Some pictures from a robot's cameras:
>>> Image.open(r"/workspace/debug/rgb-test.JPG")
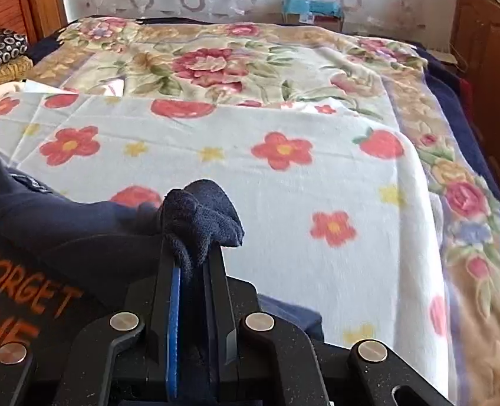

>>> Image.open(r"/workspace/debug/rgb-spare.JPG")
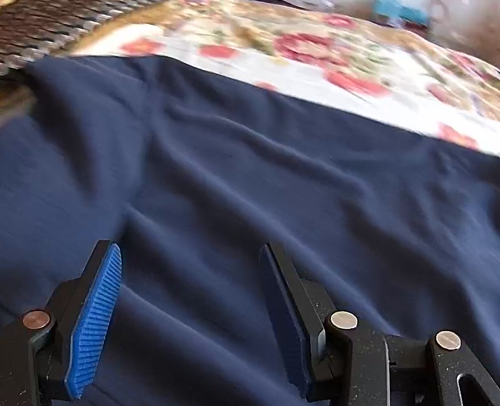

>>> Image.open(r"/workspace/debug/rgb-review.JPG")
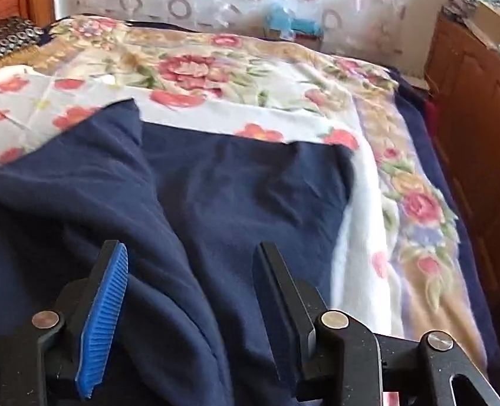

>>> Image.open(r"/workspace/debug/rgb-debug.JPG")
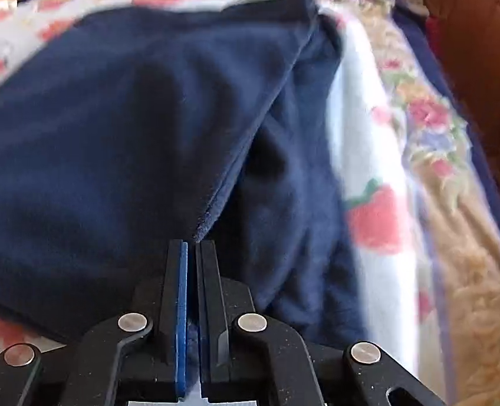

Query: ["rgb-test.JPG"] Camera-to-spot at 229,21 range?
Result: Estimated at 195.9 centimeters.
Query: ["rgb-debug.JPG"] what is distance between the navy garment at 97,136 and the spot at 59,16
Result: About 29.7 centimeters apart.
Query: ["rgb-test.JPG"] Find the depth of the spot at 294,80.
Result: Estimated at 106.2 centimeters.
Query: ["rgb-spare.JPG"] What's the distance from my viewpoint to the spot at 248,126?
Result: Depth: 26.4 centimeters.
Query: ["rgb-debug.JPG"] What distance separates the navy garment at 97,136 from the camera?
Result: 16.6 centimeters from the camera.
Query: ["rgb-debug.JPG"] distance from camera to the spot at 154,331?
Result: It's roughly 7.5 centimeters from the lens.
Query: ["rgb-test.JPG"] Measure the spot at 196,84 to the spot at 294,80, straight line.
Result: My estimate is 29.8 centimeters.
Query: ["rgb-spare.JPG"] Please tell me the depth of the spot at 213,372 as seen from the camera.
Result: About 13.4 centimeters from the camera.
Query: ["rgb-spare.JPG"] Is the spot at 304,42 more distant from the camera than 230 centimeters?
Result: No
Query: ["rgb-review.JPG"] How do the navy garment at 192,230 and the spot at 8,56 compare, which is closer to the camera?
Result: the navy garment at 192,230
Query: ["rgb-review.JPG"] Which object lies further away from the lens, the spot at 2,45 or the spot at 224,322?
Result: The spot at 2,45 is more distant.
